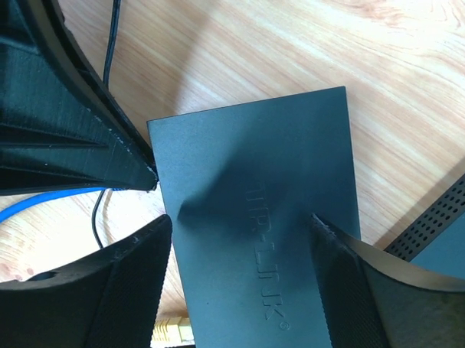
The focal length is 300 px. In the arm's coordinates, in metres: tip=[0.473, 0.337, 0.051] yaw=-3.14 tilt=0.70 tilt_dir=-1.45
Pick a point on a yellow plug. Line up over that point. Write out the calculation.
Yellow plug: at (174, 330)
Going straight down, the gripper lands at: (241, 218)
Offset right in the picture ≈ -0.042 m
Offset up in the picture ≈ -0.076 m
Picture right, in the arm's axes = (cos(yaw), sin(yaw)) = (cos(-3.14), sin(-3.14)) = (-1.000, -0.002)
Picture up, in the arm's axes = (-sin(yaw), cos(yaw)) = (0.002, -1.000)
Move = offset right × picture right + offset up × picture up = -0.042 × (-1.000, -0.002) + (-0.076) × (0.002, -1.000) = (0.042, 0.076) m
Goal = tip + move = (0.473, 0.337) + (0.042, 0.076) = (0.515, 0.413) m
Length of the move = √(0.042² + 0.076²) = 0.087 m
Lined up before moving (within 0.02 m)? 0.087 ≥ 0.02, so no
